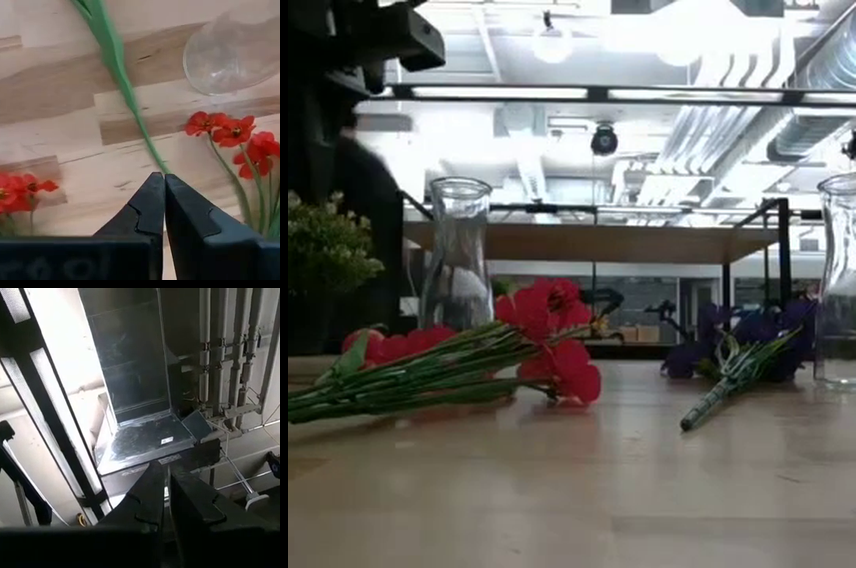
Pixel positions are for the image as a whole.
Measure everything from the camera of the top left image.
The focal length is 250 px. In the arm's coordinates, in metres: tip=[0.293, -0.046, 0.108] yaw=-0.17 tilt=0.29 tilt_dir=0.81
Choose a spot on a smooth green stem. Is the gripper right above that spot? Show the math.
Smooth green stem: at (126, 86)
Where the gripper would land: (133, 150)
Error right in the image ≈ -0.005 m
Error up in the image ≈ 0.055 m
Image right, in the arm's axes = (cos(yaw), sin(yaw)) = (cos(-0.17), sin(-0.17)) = (0.986, -0.169)
Image up, in the arm's axes = (-sin(yaw), cos(yaw)) = (0.169, 0.986)
Move = error right × image right + error up × image up = -0.005 × (0.986, -0.169) + 0.055 × (0.169, 0.986) = (0.004, 0.055) m
New position = tip + move = (0.293, -0.046) + (0.004, 0.055) = (0.297, 0.009) m
Distance to move = √(0.004² + 0.055²) = 0.055 m
Lined up (within 0.02 m)? 0.055 ≥ 0.02, so no
